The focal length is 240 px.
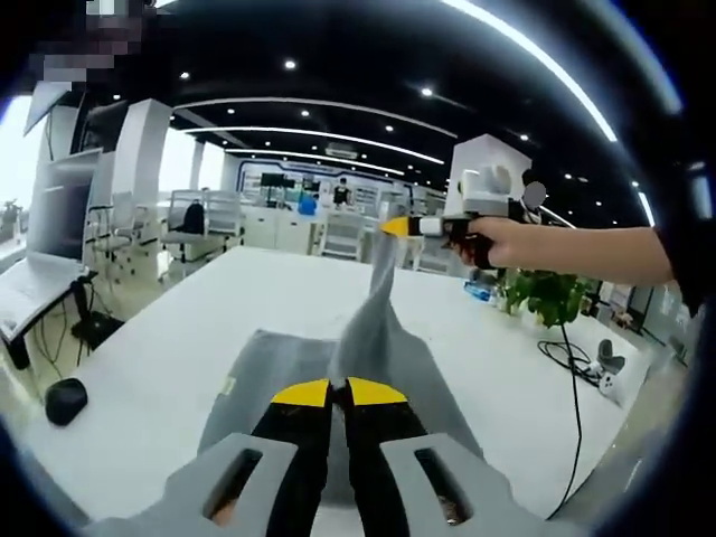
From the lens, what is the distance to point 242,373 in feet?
1.10

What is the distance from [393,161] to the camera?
5561mm

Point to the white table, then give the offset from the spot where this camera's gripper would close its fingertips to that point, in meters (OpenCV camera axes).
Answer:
(168, 347), offset (-0.330, 0.088, 0.203)

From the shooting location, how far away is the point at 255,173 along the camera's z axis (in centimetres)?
545.4

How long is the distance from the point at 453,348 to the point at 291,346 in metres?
0.39

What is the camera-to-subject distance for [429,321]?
66.2 cm

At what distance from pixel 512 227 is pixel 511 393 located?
1.202 feet

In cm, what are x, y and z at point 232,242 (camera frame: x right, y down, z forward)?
(-158.5, -41.0, 293.4)

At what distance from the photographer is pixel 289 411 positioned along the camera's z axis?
0.258 feet

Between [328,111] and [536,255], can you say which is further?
[328,111]

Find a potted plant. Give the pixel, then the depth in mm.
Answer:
(548, 295), 590 mm

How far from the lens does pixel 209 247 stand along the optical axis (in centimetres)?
295.6

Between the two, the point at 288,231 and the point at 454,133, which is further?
the point at 454,133

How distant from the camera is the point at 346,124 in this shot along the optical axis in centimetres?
449.5

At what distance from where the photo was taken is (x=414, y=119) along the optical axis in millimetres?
3464

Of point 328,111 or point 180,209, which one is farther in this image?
point 328,111

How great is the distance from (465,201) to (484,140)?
12.615 feet

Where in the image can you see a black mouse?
[65,399]

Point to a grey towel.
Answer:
[375,326]

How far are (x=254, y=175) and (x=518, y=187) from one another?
19.199 feet

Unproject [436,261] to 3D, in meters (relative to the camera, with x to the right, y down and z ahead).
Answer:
(1.139, -0.144, 2.922)
